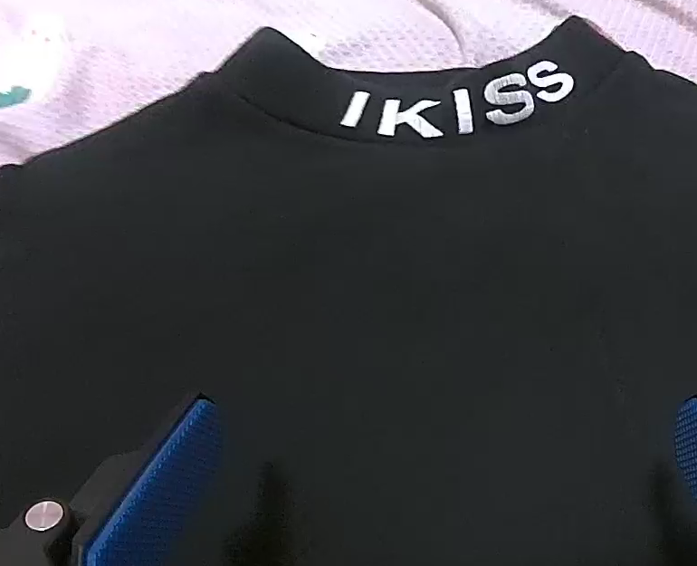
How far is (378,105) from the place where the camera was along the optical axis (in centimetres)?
20.1

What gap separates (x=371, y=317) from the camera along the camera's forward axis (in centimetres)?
15.5

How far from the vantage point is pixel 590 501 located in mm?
123

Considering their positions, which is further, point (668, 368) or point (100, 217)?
point (100, 217)

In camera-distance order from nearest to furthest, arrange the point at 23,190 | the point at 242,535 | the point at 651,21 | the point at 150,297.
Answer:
the point at 242,535
the point at 150,297
the point at 23,190
the point at 651,21

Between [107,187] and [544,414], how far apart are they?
0.162 metres

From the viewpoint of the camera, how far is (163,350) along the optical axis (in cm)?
15.4

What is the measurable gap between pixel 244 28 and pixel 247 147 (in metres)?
0.099

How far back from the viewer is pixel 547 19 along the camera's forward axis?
0.237 metres

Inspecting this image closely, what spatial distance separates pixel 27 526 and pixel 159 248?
0.361 ft

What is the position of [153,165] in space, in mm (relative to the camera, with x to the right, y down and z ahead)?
(-71, -41, 190)

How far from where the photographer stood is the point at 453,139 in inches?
7.56

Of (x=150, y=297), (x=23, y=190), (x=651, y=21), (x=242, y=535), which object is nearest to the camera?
(x=242, y=535)

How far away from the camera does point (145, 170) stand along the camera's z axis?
189 millimetres

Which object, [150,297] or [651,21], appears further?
[651,21]

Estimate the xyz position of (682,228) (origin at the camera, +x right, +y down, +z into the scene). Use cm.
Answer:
(11.1, -1.7, 16.3)

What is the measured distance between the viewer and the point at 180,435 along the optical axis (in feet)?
0.361

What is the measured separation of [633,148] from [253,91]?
5.63 inches

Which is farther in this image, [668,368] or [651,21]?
[651,21]

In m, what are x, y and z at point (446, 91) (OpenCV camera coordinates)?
(0.036, -0.072, 0.201)

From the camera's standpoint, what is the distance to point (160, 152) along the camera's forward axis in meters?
0.192

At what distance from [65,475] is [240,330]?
6.8cm

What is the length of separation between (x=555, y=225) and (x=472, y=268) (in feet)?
0.107
